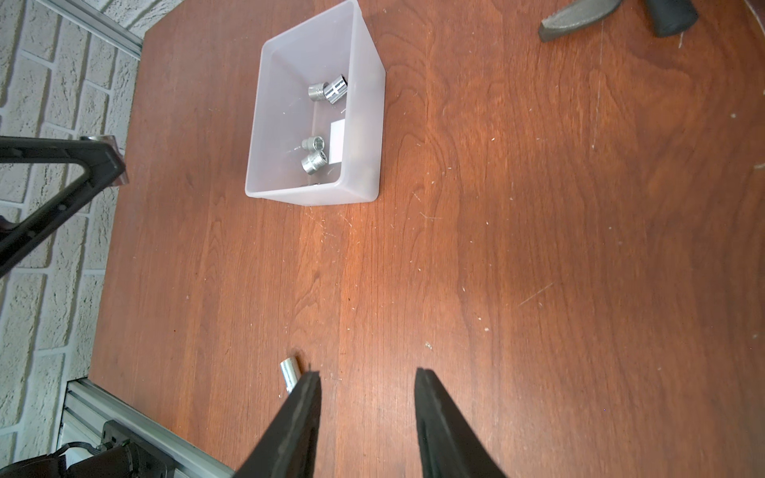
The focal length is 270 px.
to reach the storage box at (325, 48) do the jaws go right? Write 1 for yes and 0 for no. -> 0
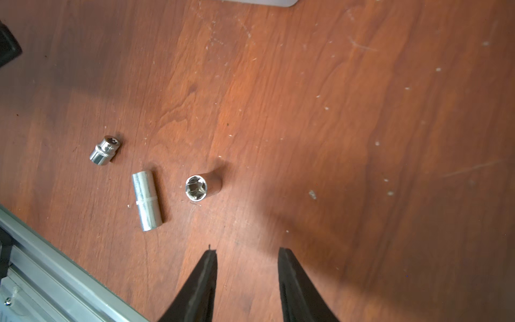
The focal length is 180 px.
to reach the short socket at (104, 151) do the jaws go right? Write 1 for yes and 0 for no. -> 0
